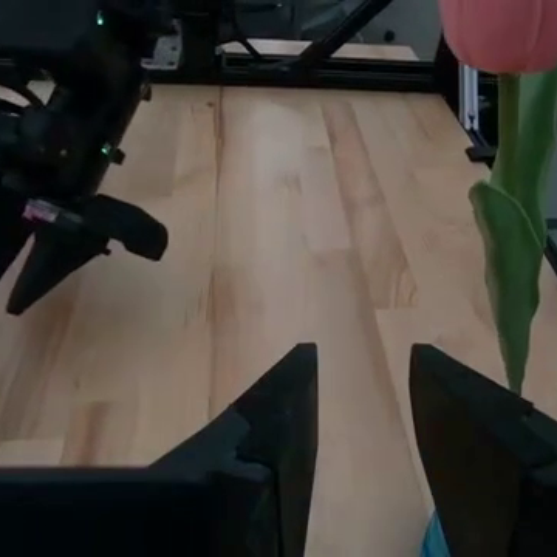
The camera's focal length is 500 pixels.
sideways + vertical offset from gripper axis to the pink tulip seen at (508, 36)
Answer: Right by 27 millimeters, up by 68 millimeters.
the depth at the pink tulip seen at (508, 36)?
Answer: 99 millimeters.
